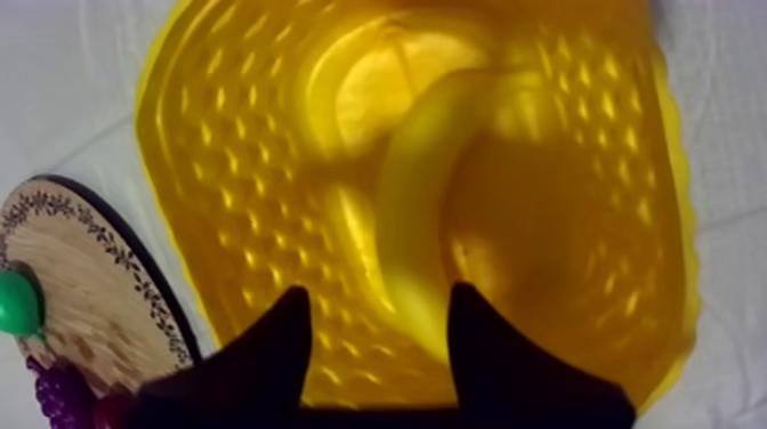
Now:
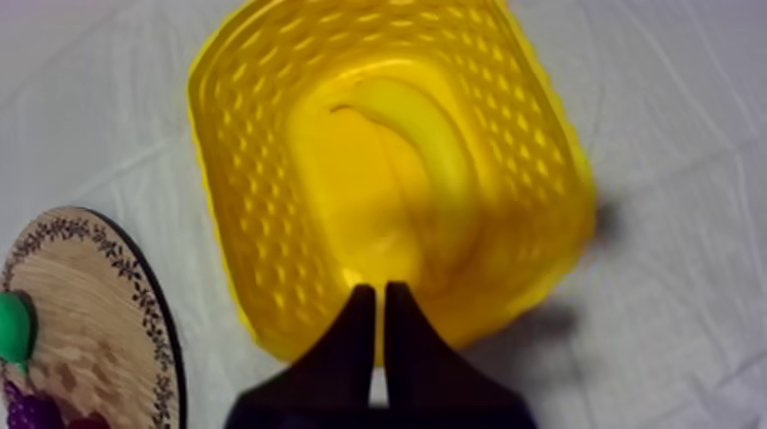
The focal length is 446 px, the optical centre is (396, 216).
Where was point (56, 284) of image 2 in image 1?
[53, 257]
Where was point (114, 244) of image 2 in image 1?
[103, 229]
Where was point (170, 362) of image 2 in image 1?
[185, 355]
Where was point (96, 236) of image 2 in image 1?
[82, 217]
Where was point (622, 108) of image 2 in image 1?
[734, 113]
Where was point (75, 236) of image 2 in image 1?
[60, 213]
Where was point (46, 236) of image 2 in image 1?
[30, 209]
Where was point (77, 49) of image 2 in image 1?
out of view
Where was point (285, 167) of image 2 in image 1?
[296, 159]
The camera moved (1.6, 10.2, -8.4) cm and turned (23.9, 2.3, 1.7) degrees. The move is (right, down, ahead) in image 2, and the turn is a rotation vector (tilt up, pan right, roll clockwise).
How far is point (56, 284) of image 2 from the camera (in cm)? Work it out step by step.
In image 1: (53, 257)
Lens distortion: too large to triangulate
Depth: about 34.3 cm
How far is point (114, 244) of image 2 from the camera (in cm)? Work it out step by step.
In image 1: (103, 229)
Lens distortion: too large to triangulate
Depth: about 32.3 cm
